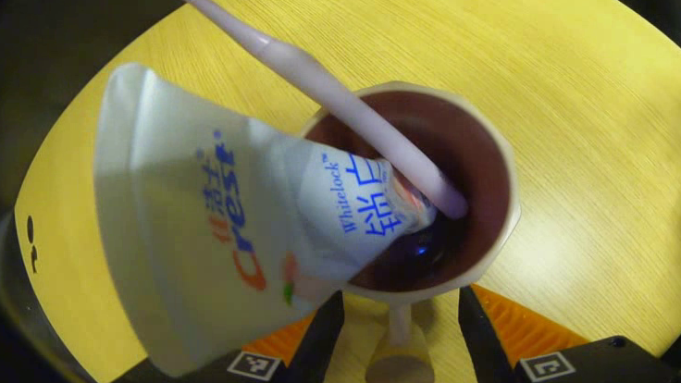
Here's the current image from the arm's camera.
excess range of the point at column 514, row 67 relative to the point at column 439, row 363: 45 mm
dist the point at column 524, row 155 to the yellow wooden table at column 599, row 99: 111 mm
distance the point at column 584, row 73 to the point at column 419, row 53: 161 mm
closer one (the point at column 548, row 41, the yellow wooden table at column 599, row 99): The yellow wooden table at column 599, row 99
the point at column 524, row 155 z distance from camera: 180 mm
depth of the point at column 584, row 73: 182 mm
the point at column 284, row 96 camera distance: 237 mm
